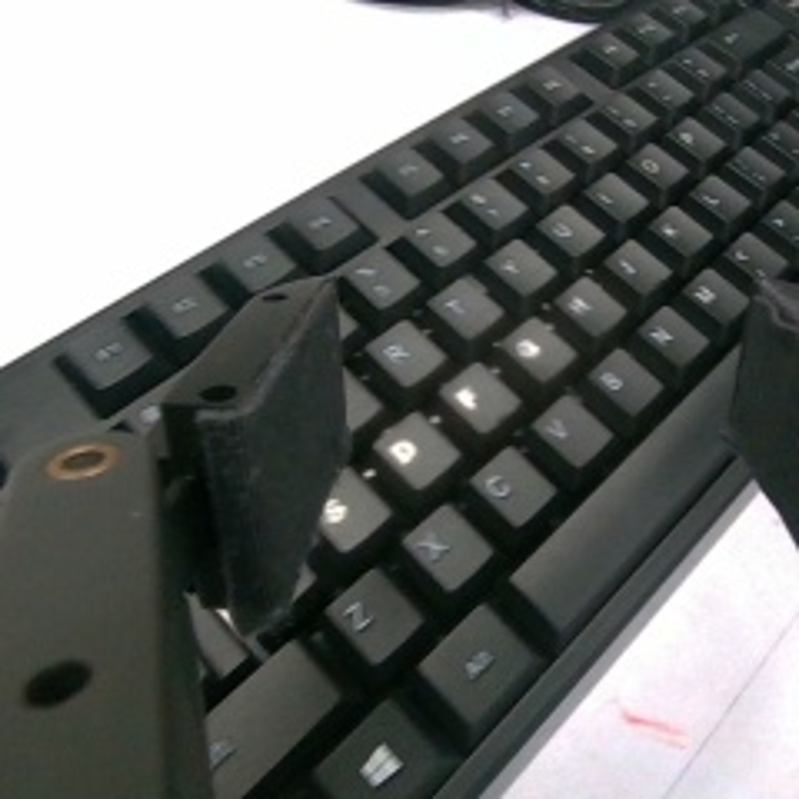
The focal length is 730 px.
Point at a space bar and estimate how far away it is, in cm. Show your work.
Pixel: (567, 577)
Edge pixels: (613, 478), (668, 527)
Apparent span = sqrt((668 - 613)^2 + (527 - 478)^2) = 74 px
True span: about 1.5 cm
Distance = focal length * true span / apparent span = 730 * 1.5 / 74 = 14.8 cm
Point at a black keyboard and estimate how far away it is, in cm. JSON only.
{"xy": [740, 141], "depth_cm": 21.3}
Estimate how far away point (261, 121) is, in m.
0.219
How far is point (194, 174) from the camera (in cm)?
20.5
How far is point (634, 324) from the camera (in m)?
0.178
